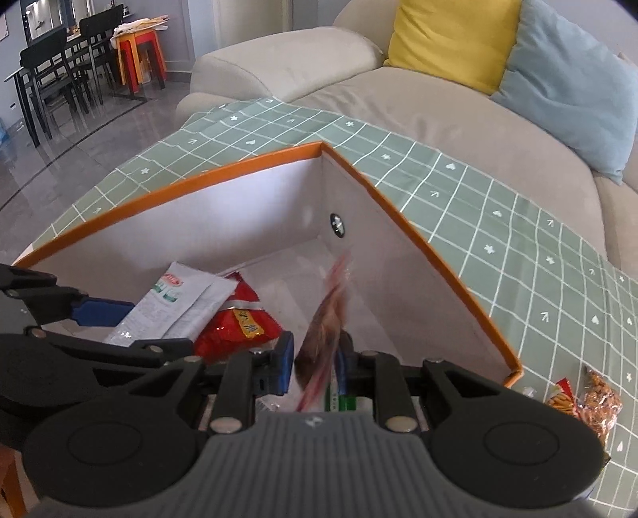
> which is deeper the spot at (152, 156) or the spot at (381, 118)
spot at (381, 118)
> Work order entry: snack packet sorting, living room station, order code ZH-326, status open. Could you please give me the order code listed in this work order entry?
ZH-326
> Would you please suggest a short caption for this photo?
Gripper handling packaged snacks
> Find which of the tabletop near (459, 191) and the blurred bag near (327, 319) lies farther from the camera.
tabletop
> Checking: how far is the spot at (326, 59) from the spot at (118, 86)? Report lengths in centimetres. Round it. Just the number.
243
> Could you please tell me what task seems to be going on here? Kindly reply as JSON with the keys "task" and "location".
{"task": "moving snack packets into or out of an open box with a gripper", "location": "living area"}
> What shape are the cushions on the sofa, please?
Roughly square
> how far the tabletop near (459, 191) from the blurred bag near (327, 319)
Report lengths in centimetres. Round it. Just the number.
35
